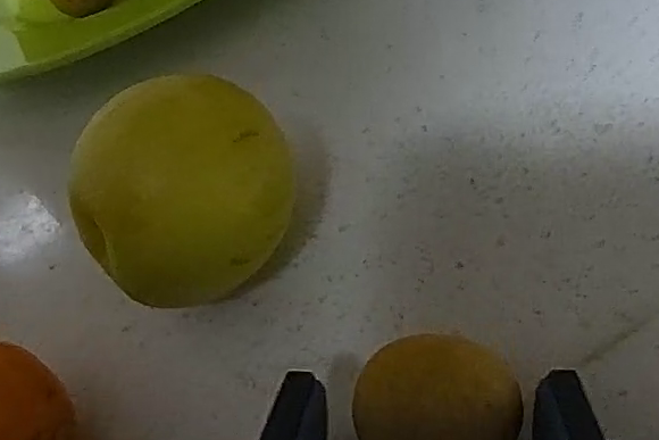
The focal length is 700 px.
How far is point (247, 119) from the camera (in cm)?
13.7
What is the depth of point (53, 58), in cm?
19.1
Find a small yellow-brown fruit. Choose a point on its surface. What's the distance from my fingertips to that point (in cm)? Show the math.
Where the fingertips would meet: pixel (436, 392), depth ≈ 12.9 cm
Small yellow-brown fruit: pixel (438, 406), depth ≈ 11.0 cm
Forward = object depth - fingertip depth = 11.0 - 12.9 = -1.9 cm
Right of the fingertips ≈ 0.0 cm
Down from the fingertips ≈ -0.3 cm
Total distance = sqrt(forward^2 + right^2 + down^2) = sqrt((-1.9)^2 + 0.0^2 + (-0.3)^2) = 1.9 cm
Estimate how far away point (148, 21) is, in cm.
19.2
